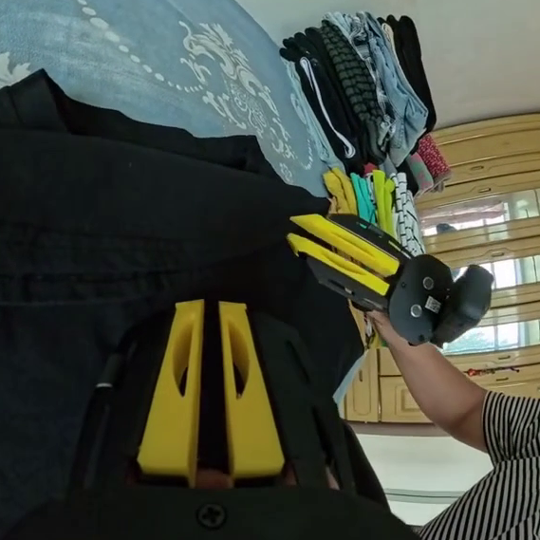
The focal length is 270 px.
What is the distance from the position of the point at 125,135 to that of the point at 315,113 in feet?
2.758

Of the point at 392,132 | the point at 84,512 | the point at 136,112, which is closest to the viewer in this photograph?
the point at 84,512

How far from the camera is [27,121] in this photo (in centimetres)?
11.2

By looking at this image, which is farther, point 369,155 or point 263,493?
point 369,155

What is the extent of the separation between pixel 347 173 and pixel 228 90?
63.8 cm

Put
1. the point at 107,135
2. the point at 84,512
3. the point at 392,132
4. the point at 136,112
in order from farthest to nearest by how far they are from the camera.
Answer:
the point at 392,132 > the point at 136,112 > the point at 107,135 > the point at 84,512

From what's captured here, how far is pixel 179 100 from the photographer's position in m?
0.309

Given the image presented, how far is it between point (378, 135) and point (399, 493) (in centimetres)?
278.4

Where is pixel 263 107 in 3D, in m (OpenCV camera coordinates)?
(0.001, -0.371, 0.561)

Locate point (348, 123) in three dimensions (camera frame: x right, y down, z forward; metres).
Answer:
(0.282, -0.495, 0.839)

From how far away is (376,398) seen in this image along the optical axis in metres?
2.223

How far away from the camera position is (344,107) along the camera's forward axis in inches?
32.29

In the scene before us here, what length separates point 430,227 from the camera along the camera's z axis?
2037 mm

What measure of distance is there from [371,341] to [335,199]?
40.4 cm

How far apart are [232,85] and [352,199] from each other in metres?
0.428

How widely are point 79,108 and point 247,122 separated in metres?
0.340

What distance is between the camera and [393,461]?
1.993 meters

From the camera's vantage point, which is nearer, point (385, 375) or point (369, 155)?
point (369, 155)

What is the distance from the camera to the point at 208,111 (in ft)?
1.183

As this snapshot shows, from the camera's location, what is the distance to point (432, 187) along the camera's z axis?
149.8 centimetres

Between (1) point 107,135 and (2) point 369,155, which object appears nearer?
(1) point 107,135

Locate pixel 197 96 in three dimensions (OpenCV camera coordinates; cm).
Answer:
(-9.2, -26.3, 34.8)

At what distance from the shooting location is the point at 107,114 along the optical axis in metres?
0.199
